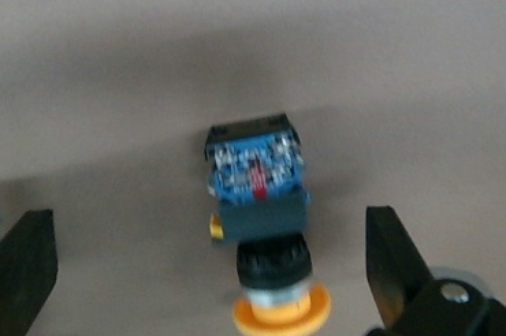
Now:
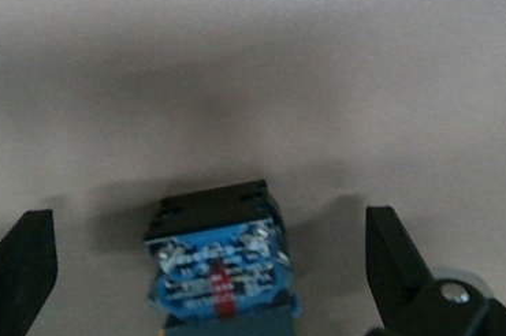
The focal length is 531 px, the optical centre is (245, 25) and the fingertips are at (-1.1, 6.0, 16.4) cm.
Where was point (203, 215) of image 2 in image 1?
[243, 132]
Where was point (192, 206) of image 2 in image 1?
[234, 129]
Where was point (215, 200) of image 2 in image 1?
[250, 125]
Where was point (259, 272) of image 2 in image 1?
[283, 169]
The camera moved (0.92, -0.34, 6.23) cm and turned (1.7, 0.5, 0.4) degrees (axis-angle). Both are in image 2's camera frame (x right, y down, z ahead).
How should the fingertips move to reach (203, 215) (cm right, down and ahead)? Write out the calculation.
In image 1: (243, 132)
Lens distortion: small
Without the rotation = (243, 132) rotated by (-1.7, -0.5, -0.4) degrees = (239, 149)
Shift in y = 149 - 215 = -66 px
Pixels from centre = 149 - 25 = 124 px
Depth = (focal length · move down - pixels from centre · move ahead) / shift = (531 · (-0.34) - 124 · 6.23) / (-66) = (-180.54 - 772.52) / (-66) = -953.06 / (-66) = 14.4 cm
Right of the camera = (x - centre x) · depth / focal length = (203 - 245) · 14.4 / 531 = -1.1 cm
Down from the camera = (y - centre y) · depth / focal length = (215 - 25) · 14.4 / 531 = 5.2 cm
Offset = (right, down, depth) - fingertips = (-1.1, 5.2, 14.4) - (-1.1, 6.0, 16.4) = (0.0, -0.8, -2.0) cm
Between the fingers? yes
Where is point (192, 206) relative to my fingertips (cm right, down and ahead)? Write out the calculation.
In image 1: (234, 129)
Lens distortion: small
Without the rotation = (234, 129) rotated by (-1.7, -0.5, -0.4) degrees = (230, 146)
Shift in y = 146 - 206 = -60 px
Pixels from centre = 146 - 25 = 121 px
Depth = (focal length · move down - pixels from centre · move ahead) / shift = (531 · (-0.34) - 121 · 6.23) / (-60) = (-180.54 - 753.83) / (-60) = -934.37 / (-60) = 15.6 cm
Right of the camera = (x - centre x) · depth / focal length = (192 - 245) · 15.6 / 531 = -1.6 cm
Down from the camera = (y - centre y) · depth / focal length = (206 - 25) · 15.6 / 531 = 5.3 cm
Offset = (right, down, depth) - fingertips = (-1.6, 5.3, 15.6) - (-1.1, 6.0, 16.4) = (-0.5, -0.7, -0.8) cm
Between the fingers? yes
